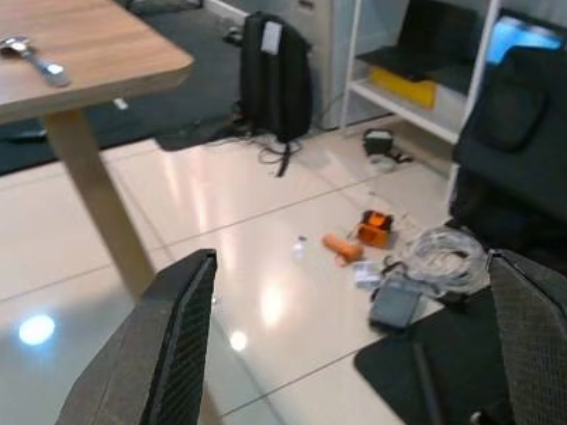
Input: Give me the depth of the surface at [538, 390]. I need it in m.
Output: around 0.088 m
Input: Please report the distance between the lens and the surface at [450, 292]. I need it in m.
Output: around 1.221 m
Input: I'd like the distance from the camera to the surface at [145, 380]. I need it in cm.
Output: around 7.5 cm
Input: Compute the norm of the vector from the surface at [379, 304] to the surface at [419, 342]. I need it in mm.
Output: around 110 mm
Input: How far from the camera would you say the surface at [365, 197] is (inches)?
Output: around 61.5 in
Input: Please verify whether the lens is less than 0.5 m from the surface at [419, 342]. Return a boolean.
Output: false
